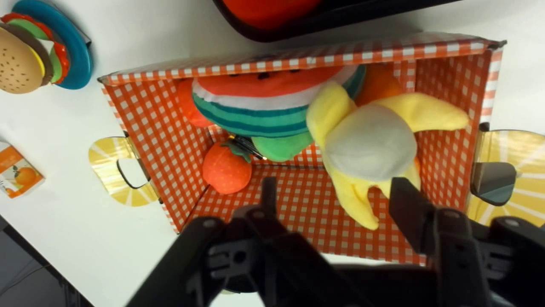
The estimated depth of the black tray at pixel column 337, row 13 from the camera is 23.2 cm.
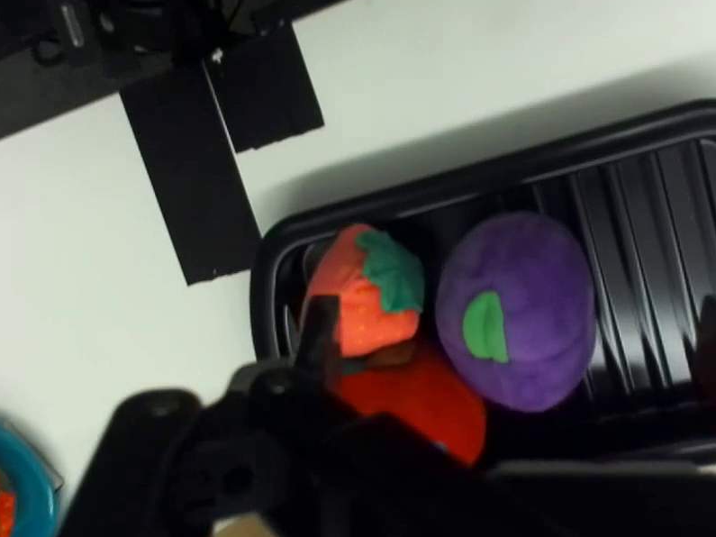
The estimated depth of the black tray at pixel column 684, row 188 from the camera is 29.0 cm.
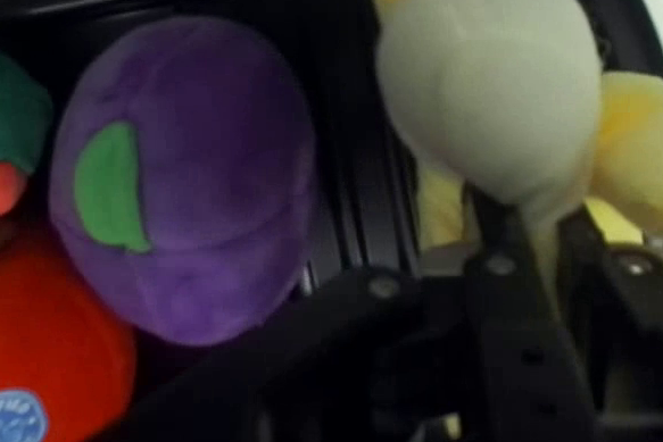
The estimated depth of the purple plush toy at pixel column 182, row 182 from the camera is 18.1 cm.
